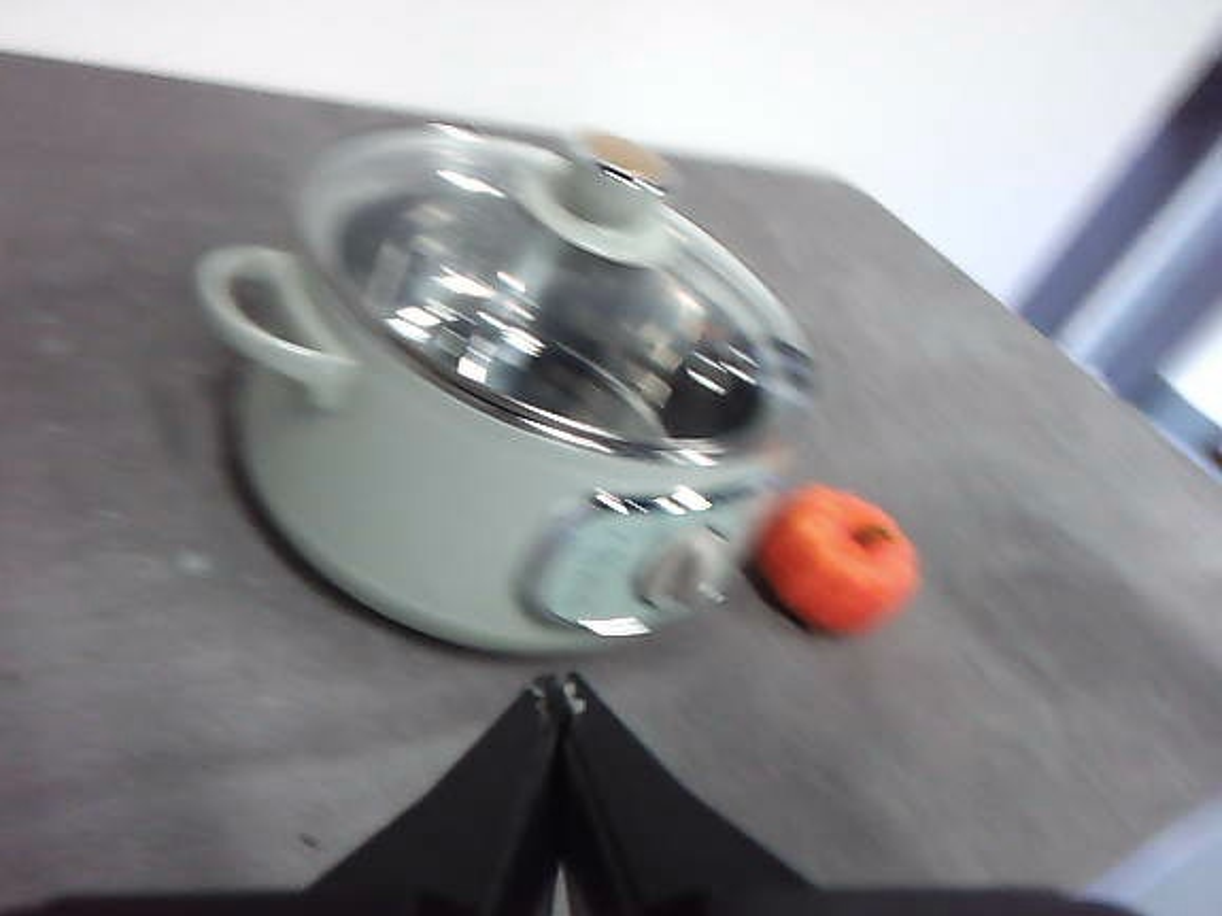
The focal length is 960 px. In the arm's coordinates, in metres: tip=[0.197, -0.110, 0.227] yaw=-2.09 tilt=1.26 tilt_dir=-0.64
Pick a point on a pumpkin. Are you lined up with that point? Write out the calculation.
Pumpkin: at (838, 560)
Where the gripper would land if it went straight down: below the picture
Gap right in the picture ≈ 0.217 m
Gap up in the picture ≈ 0.287 m
Picture right, in the arm's axes = (cos(yaw), sin(yaw)) = (cos(-2.09), sin(-2.09)) = (-0.496, -0.868)
Picture up, in the arm's axes = (-sin(yaw), cos(yaw)) = (0.868, -0.496)
Move = gap right * picture right + gap up * picture up = 0.217 * (-0.496, -0.868) + 0.287 * (0.868, -0.496) = (0.141, -0.331) m
Goal = tip + move = (0.197, -0.110) + (0.141, -0.331) = (0.338, -0.441) m
Distance to move = sqrt(0.141^2 + (-0.331)^2) = 0.360 m
Lined up (within 0.02 m)? 0.360 >= 0.02, so no
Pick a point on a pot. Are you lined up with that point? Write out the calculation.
Pot: at (415, 511)
Where the gripper would land if it went straight down: below the picture
Gap right in the picture ≈ -0.007 m
Gap up in the picture ≈ 0.194 m
Picture right, in the arm's axes = (cos(yaw), sin(yaw)) = (cos(-2.09), sin(-2.09)) = (-0.496, -0.868)
Picture up, in the arm's axes = (-sin(yaw), cos(yaw)) = (0.868, -0.496)
Move = gap right * picture right + gap up * picture up = -0.007 * (-0.496, -0.868) + 0.194 * (0.868, -0.496) = (0.172, -0.090) m
Goal = tip + move = (0.197, -0.110) + (0.172, -0.090) = (0.369, -0.200) m
Distance to move = sqrt(0.172^2 + (-0.090)^2) = 0.194 m
Lined up (within 0.02 m)? 0.194 >= 0.02, so no
